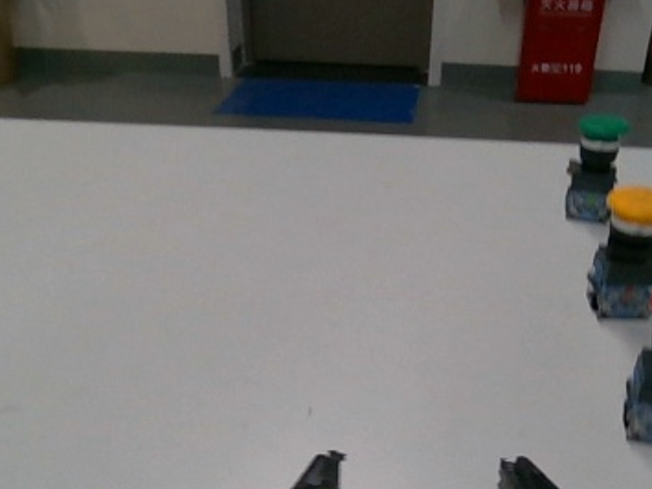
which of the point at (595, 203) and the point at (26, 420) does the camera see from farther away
the point at (595, 203)
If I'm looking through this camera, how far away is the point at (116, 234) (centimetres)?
55cm
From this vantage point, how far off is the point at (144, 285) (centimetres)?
49cm
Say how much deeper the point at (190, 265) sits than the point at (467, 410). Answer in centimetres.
14cm
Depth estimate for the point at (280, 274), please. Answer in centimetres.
50cm
